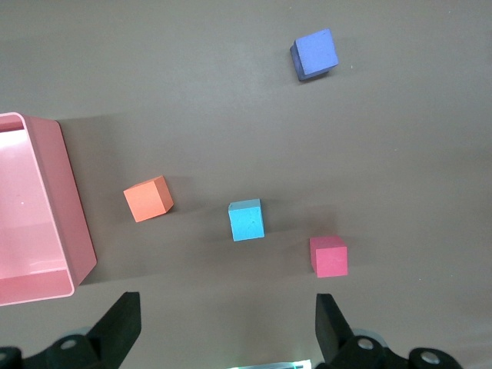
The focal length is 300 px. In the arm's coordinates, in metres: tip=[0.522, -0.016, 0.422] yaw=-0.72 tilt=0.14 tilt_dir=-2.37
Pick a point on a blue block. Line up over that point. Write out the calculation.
Blue block: pixel (313, 51)
Spot straight below the gripper: (245, 170)
Error right in the picture ≈ 0.116 m
Error up in the picture ≈ 0.203 m
Picture right, in the arm's axes = (cos(yaw), sin(yaw)) = (cos(-0.72), sin(-0.72)) = (0.752, -0.659)
Picture up, in the arm's axes = (-sin(yaw), cos(yaw)) = (0.659, 0.752)
Move = error right · picture right + error up · picture up = 0.116 · (0.752, -0.659) + 0.203 · (0.659, 0.752) = (0.221, 0.076) m
New position = tip + move = (0.522, -0.016) + (0.221, 0.076) = (0.743, 0.060) m
Distance to move = √(0.221² + 0.076²) = 0.234 m
Lined up already (within 0.02 m)? 0.234 ≥ 0.02, so no
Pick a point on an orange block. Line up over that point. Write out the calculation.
Orange block: pixel (149, 200)
Spot straight below the gripper: (245, 170)
Error right in the picture ≈ -0.171 m
Error up in the picture ≈ -0.041 m
Picture right, in the arm's axes = (cos(yaw), sin(yaw)) = (cos(-0.72), sin(-0.72)) = (0.752, -0.659)
Picture up, in the arm's axes = (-sin(yaw), cos(yaw)) = (0.659, 0.752)
Move = error right · picture right + error up · picture up = -0.171 · (0.752, -0.659) + (-0.041) · (0.659, 0.752) = (-0.156, 0.082) m
New position = tip + move = (0.522, -0.016) + (-0.156, 0.082) = (0.366, 0.066) m
Distance to move = √((-0.156)² + 0.082²) = 0.176 m
Lined up already (within 0.02 m)? 0.176 ≥ 0.02, so no
